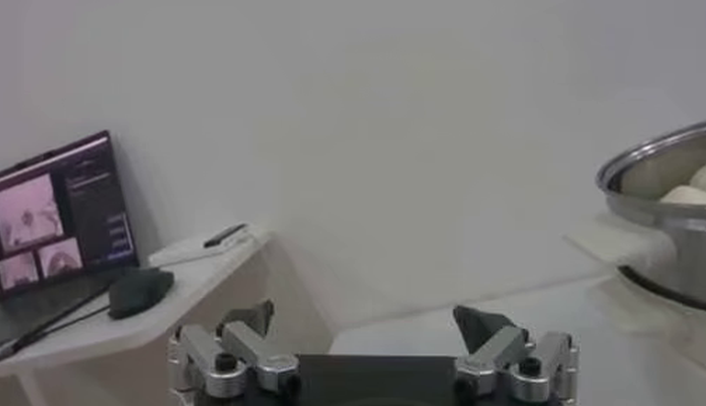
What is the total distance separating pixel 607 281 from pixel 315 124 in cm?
48.5

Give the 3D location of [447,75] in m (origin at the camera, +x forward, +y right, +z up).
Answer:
(0.689, 0.140, 0.190)

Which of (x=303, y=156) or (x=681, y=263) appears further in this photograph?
(x=303, y=156)

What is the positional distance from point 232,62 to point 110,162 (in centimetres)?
29.8

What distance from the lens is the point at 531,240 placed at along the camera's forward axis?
71.2 cm

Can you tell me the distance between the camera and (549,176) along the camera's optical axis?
0.686 metres

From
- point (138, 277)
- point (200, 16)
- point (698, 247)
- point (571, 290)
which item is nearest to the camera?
point (698, 247)

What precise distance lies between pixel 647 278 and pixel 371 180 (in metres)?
0.449

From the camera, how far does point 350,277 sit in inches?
31.19

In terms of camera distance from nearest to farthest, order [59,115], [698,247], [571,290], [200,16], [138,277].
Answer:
1. [698,247]
2. [138,277]
3. [571,290]
4. [200,16]
5. [59,115]

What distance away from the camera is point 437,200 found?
2.398 ft

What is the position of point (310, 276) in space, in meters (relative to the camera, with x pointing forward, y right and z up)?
(0.808, -0.074, -0.127)

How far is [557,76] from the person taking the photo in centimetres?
65.4

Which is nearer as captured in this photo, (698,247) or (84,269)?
(698,247)

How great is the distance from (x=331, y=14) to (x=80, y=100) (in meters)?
0.500

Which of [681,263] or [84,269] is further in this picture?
[84,269]

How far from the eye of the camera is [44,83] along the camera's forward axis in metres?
0.850

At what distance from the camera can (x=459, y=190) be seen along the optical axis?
0.720 metres

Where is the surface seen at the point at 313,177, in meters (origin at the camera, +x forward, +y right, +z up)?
(0.770, -0.066, 0.042)

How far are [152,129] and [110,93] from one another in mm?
105

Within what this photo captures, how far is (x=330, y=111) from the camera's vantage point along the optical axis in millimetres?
741

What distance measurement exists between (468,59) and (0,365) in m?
0.723

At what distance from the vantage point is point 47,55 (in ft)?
2.744
